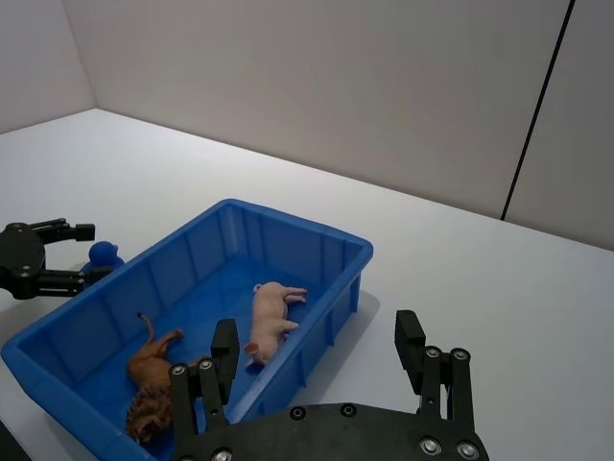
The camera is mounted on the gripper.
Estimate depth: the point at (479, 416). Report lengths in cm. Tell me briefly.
28.2 cm, roughly.

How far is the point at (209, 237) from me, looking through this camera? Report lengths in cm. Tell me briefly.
40.1 cm.

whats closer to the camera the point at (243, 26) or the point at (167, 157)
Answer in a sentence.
The closer one is the point at (243, 26).

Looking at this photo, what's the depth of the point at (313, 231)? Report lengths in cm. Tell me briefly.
Roughly 36.6 cm from the viewpoint.

